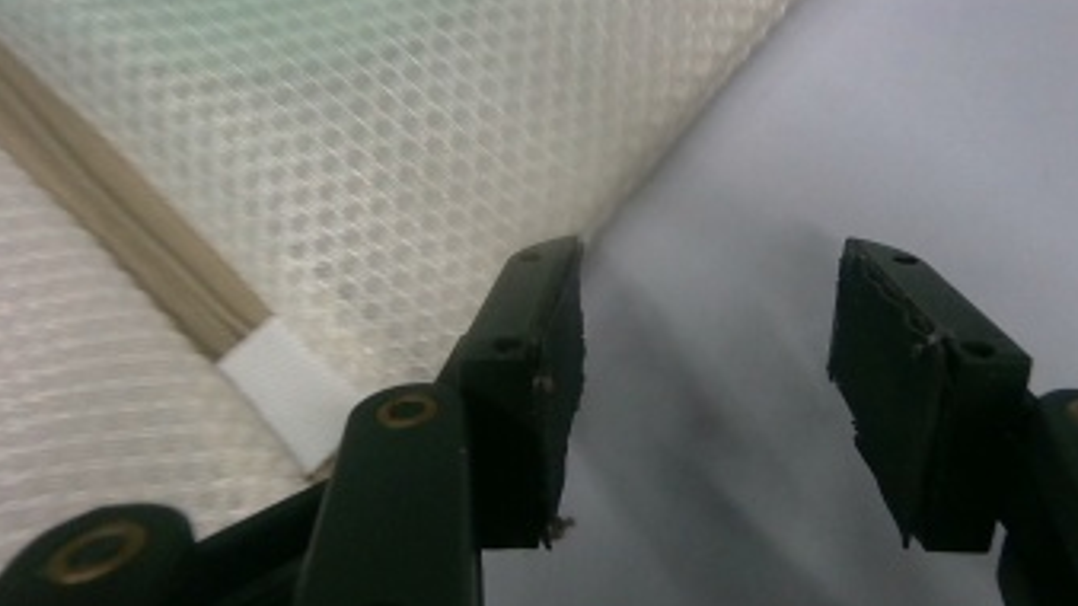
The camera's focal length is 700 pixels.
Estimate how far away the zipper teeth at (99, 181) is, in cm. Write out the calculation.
Physical size: about 1.3 cm
Opposite edges: (69, 212), (123, 158)
Size in pixels = sqrt((123 - 69)^2 + (212 - 158)^2) = 76 px
Distance = focal length * physical size / size in pixels = 700 * 1.3 / 76 = 12.0 cm
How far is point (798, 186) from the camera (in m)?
0.132
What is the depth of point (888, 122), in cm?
13.8
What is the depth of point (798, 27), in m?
0.145
